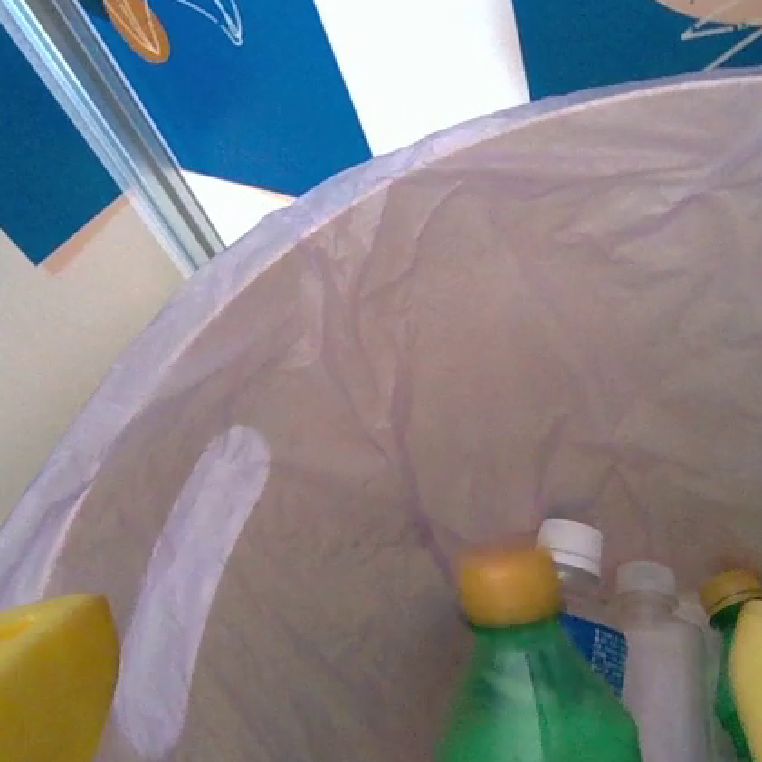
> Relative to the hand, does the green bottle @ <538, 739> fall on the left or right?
right
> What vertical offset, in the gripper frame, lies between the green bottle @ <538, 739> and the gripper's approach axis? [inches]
4.0 down
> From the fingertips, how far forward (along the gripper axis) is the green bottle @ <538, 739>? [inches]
2.3
